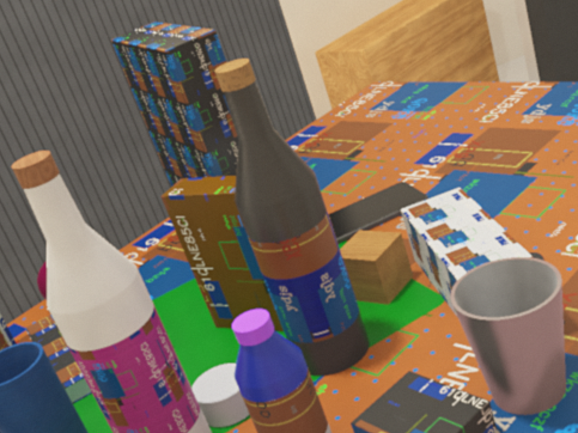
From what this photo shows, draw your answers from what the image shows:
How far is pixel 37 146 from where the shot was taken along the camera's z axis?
134.4cm

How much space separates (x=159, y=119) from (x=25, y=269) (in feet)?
1.49

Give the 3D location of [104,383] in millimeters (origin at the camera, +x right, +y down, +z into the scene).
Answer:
(-149, 135, 700)

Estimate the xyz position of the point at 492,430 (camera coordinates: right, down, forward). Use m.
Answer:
(0.162, 0.170, 0.676)

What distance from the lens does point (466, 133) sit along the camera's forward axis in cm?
122.7

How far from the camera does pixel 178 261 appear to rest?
1143mm

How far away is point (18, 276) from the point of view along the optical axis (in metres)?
1.34

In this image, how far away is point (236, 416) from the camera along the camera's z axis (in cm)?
79.1

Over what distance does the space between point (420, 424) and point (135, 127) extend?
92.3 cm

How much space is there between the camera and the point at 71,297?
2.198ft

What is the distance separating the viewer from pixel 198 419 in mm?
751

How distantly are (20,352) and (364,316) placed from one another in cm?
33.9

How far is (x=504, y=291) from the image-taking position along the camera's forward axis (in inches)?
27.95

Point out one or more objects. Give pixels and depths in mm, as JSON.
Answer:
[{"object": "bottle", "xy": [116, 336], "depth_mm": 683}, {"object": "block", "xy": [376, 266], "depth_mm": 872}, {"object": "cylinder", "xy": [220, 396], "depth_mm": 785}, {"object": "cup", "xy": [516, 341], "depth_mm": 640}]
